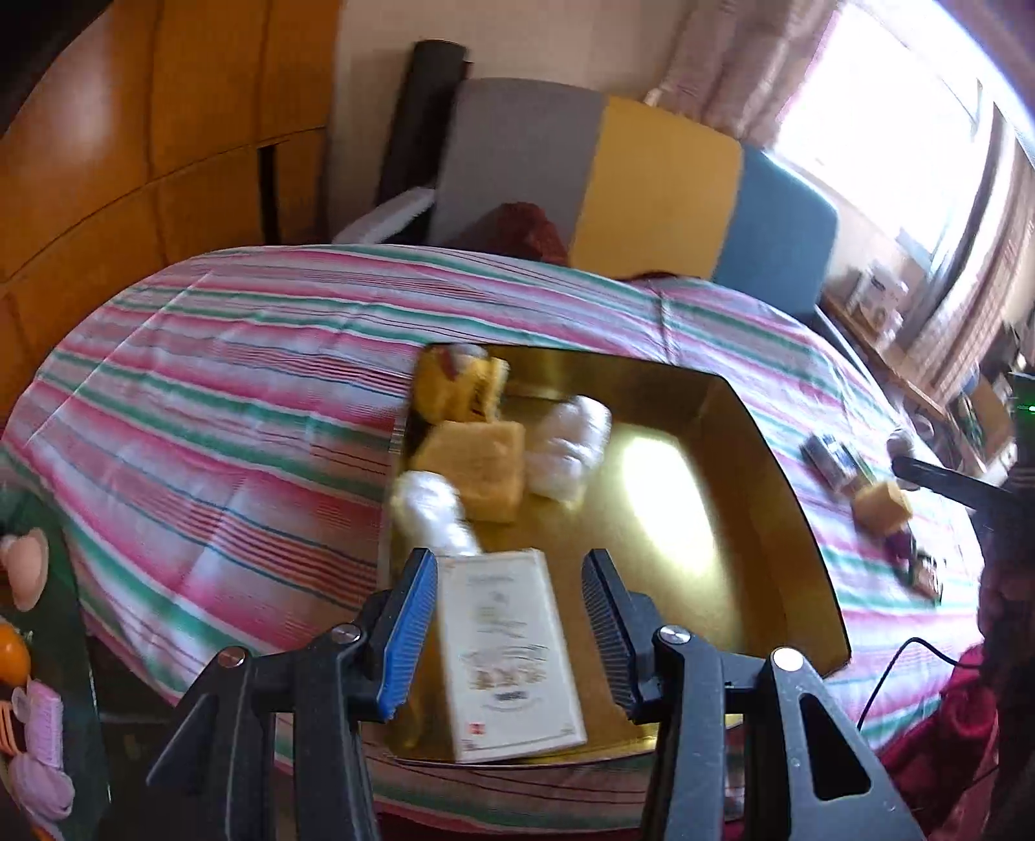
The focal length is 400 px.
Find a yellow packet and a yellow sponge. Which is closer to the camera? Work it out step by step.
Yellow packet: pixel (457, 382), depth ≈ 26.9 cm
Yellow sponge: pixel (479, 466), depth ≈ 24.2 cm
Comparison: 24.2 < 26.9
Closer: yellow sponge
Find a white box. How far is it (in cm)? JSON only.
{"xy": [505, 653], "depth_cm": 15.3}
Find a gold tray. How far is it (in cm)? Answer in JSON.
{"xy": [764, 466], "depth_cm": 27.0}
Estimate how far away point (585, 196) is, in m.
0.82
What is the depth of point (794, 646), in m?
0.20
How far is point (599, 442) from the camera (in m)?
0.27
